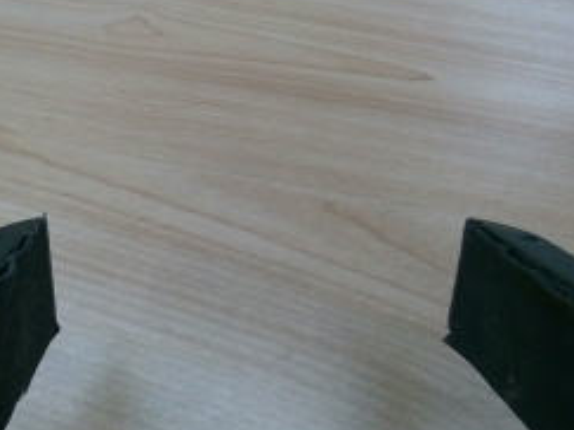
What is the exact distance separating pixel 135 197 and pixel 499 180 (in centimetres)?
10.4

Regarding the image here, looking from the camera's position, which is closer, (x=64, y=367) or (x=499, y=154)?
(x=64, y=367)

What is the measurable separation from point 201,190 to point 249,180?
0.046ft

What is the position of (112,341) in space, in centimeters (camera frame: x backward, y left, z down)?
(-12.0, 4.3, 3.1)

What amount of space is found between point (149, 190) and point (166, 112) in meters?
0.030

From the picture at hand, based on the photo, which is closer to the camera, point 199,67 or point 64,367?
point 64,367

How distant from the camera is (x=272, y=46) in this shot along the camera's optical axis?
0.586ft

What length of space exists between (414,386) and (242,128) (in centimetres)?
8.6

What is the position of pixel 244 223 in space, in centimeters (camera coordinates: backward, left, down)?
(-14.1, 1.2, 0.2)

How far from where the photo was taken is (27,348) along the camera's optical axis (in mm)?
79

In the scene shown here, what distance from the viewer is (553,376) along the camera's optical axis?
79 mm

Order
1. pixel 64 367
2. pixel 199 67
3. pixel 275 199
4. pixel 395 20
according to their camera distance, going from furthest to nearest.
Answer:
1. pixel 395 20
2. pixel 199 67
3. pixel 275 199
4. pixel 64 367

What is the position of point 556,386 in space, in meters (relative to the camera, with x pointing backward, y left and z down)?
(-0.079, -0.038, 0.024)

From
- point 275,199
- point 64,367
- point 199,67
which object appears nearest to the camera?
point 64,367

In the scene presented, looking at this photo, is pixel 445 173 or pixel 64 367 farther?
pixel 445 173

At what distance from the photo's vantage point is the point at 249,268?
0.134 m

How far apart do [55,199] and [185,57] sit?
0.221 feet

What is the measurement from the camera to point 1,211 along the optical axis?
13.5 centimetres

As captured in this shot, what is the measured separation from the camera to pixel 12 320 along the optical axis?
0.241 ft

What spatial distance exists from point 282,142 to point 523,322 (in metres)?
0.090

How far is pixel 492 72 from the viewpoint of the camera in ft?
0.594

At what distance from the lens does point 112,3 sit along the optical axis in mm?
184

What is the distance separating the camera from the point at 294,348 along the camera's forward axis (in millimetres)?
125
